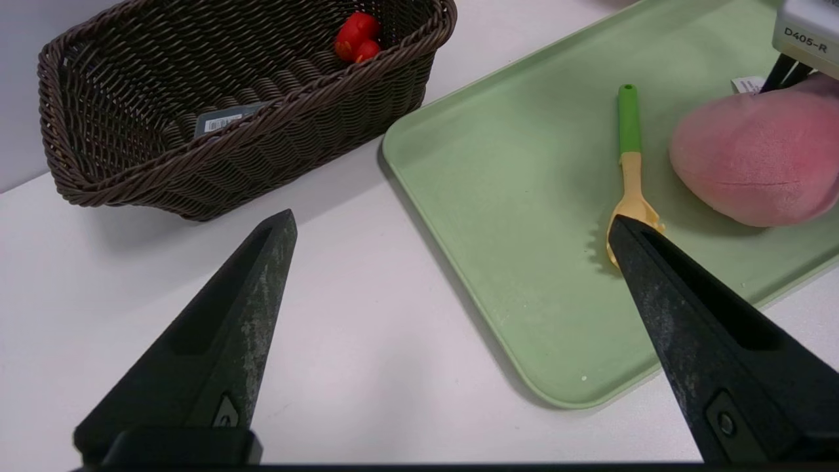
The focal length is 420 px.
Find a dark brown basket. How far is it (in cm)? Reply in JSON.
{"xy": [196, 177], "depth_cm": 29.7}
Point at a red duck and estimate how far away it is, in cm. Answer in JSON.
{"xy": [355, 35], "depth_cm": 37.8}
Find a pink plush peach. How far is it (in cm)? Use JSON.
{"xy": [754, 163], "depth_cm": 24.0}
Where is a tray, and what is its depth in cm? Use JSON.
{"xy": [511, 197], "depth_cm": 32.7}
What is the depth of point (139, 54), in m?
0.370
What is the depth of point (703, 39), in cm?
37.3
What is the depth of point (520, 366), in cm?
26.6
